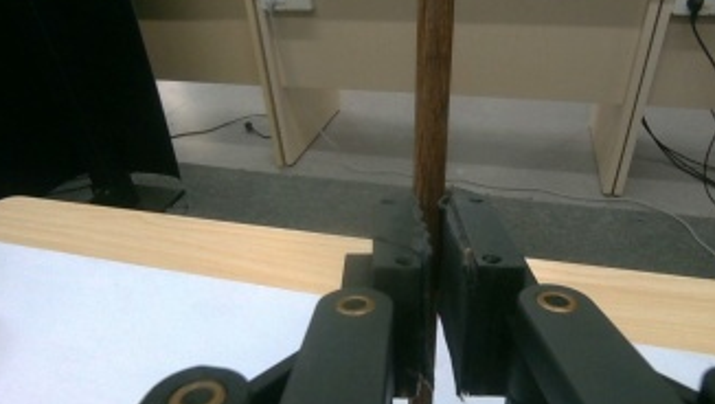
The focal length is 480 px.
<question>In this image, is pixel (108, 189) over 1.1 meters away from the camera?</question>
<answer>Yep</answer>
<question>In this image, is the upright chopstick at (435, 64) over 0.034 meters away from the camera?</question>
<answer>Yep</answer>
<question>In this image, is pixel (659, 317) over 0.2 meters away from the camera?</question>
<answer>Yep</answer>
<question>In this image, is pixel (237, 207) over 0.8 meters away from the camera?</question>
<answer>Yep</answer>
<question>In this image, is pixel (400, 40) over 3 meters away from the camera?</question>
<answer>Nope</answer>
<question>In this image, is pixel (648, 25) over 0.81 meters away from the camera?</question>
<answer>Yep</answer>
